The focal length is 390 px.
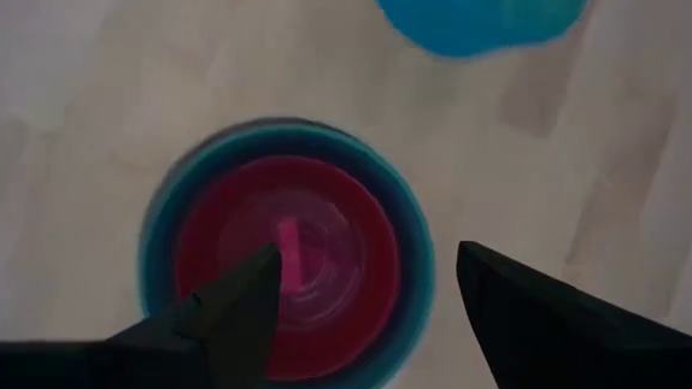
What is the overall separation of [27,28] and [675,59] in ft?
1.617

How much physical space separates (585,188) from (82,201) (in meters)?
0.376

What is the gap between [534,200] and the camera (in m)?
0.296

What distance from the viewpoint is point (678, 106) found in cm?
30.3

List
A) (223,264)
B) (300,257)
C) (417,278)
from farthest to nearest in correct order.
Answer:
1. (300,257)
2. (223,264)
3. (417,278)

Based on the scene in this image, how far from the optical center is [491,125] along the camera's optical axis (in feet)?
0.971

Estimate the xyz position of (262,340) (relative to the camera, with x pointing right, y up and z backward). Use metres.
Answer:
(-0.019, -0.033, -0.087)

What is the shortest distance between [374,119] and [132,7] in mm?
199

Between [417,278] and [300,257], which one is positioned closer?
[417,278]

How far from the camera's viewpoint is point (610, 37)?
0.301m

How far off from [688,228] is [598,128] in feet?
0.340

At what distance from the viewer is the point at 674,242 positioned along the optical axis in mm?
301

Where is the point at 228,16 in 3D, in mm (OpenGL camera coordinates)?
(-88, 134, -288)

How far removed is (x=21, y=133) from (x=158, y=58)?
0.115 metres

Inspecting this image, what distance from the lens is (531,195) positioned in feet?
0.972

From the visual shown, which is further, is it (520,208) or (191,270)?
(520,208)

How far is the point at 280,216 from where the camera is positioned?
25.1 cm

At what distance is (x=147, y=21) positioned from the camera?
28.5 centimetres

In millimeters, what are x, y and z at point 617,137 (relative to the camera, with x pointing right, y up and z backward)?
(208, 43, -300)

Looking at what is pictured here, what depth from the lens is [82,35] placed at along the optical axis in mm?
282

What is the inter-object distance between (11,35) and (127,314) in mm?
224

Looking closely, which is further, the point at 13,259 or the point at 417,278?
the point at 13,259

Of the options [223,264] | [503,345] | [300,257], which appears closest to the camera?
[503,345]
